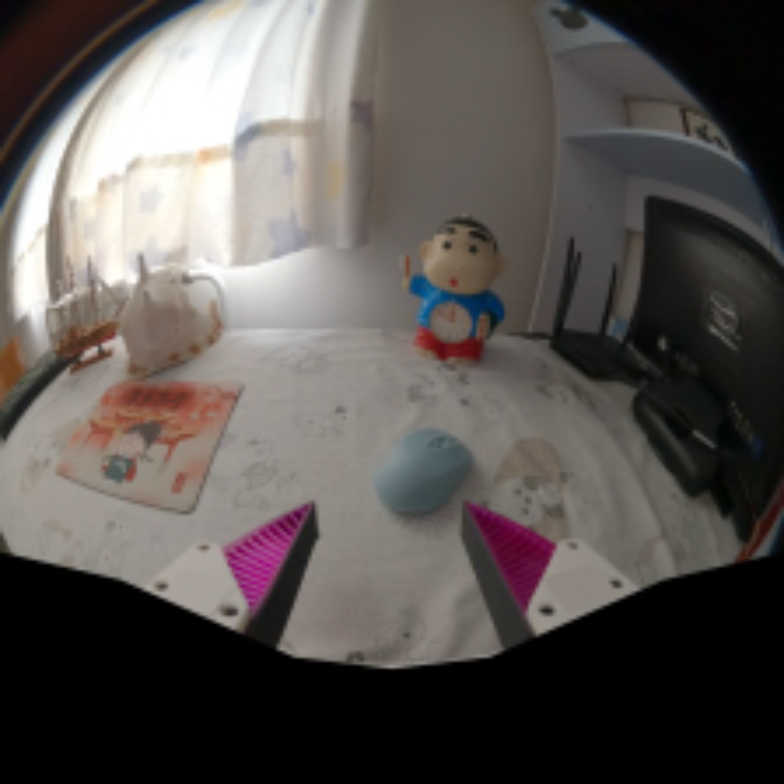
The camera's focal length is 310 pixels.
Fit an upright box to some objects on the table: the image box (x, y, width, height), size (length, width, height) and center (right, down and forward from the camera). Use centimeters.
- blue computer mouse: [374, 430, 98, 84]; [7.3, 5.3, 4.6]; [2.7, 7.0, 24.6] cm

